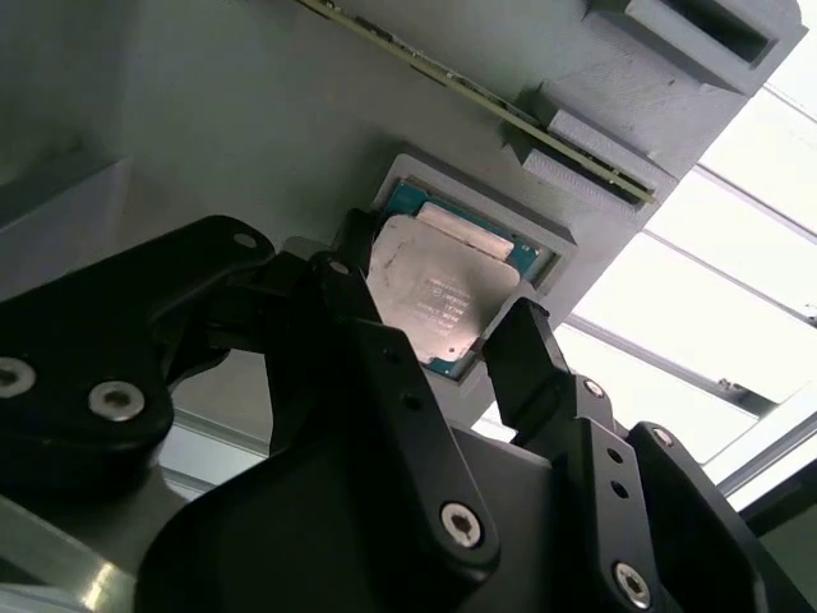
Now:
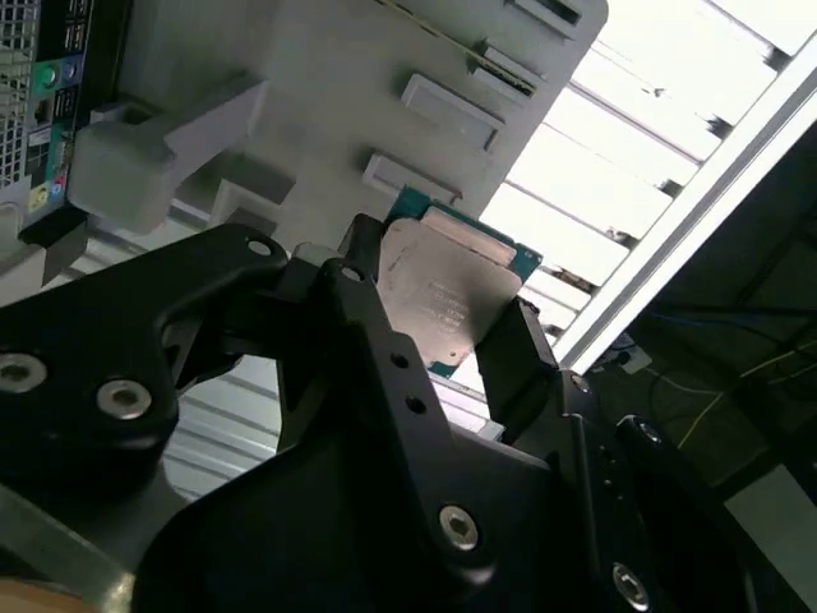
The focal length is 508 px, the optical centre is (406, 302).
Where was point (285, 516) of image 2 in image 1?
on the gripper
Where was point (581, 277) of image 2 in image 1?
hidden
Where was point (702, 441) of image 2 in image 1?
hidden
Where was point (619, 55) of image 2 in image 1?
[797, 113]
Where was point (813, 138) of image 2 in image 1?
out of view
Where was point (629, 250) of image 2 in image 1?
[757, 416]
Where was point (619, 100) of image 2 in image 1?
[781, 191]
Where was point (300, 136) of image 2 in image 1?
hidden
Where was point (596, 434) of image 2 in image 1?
on the gripper
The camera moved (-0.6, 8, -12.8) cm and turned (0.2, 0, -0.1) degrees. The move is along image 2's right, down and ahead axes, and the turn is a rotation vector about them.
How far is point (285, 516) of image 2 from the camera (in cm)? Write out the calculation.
In image 1: it moves with the camera, so can't triangulate
Depth ≈ 6.3 cm
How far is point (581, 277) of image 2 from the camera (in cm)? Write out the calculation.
In image 1: hidden, so can't triangulate
Depth ≈ 33.9 cm
